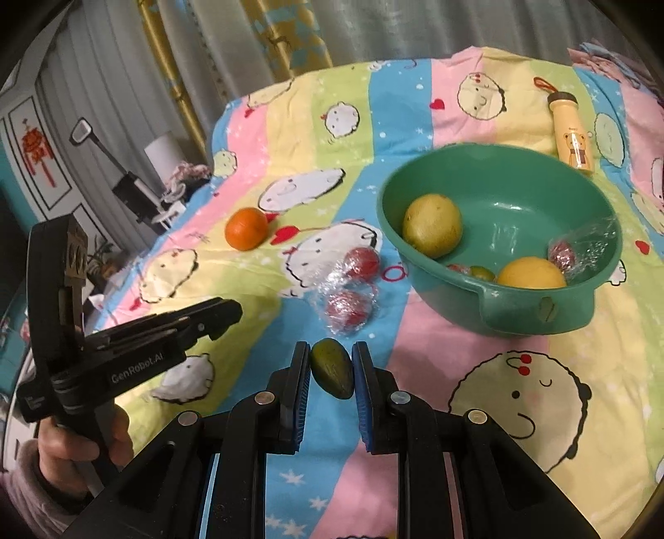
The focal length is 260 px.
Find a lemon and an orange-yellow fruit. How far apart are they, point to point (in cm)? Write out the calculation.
Lemon: pixel (432, 227), depth ≈ 20.0 cm
Orange-yellow fruit: pixel (245, 232), depth ≈ 32.8 cm
Difference in the image plane ≈ 20.1 cm
Depth difference = 32.8 − 20.0 = 12.8 cm
Straight-line distance = √(difference in the image plane² + depth difference²) = √(20.1² + 12.8²) = 23.8 cm
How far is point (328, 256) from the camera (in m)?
0.28
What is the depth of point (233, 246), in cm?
34.2
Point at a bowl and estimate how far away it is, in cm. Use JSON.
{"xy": [517, 199], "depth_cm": 21.4}
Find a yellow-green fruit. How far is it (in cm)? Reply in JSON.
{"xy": [330, 360], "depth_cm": 10.7}
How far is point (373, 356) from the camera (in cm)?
18.5
